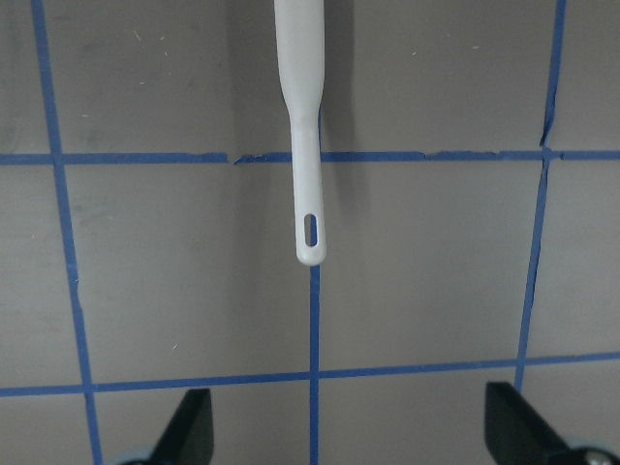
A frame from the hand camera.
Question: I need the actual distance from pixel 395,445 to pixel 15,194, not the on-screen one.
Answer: That's roughly 479 mm.

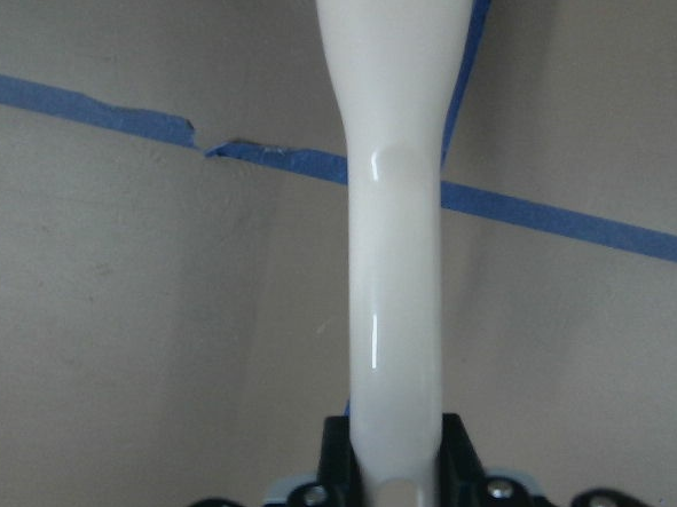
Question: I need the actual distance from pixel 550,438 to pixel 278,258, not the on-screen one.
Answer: That's roughly 141 mm.

